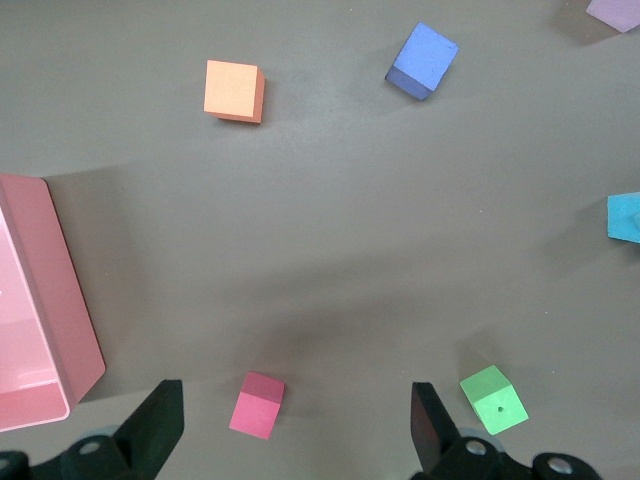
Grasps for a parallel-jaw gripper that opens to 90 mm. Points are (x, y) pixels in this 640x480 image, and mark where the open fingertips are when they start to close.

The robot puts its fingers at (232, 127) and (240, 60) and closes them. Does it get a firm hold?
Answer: Yes

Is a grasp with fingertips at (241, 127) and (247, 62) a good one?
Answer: Yes

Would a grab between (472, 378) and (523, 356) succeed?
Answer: No

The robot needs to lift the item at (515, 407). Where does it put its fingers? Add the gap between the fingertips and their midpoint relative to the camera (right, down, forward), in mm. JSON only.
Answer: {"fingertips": [[466, 411], [516, 386]], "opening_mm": 81, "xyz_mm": [248, 228, 567]}

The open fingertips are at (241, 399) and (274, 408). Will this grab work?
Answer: No

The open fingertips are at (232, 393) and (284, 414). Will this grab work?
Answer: Yes

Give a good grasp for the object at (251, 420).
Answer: [[232, 395], [283, 411]]

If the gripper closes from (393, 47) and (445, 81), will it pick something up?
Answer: Yes

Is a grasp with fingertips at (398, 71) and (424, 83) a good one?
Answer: No

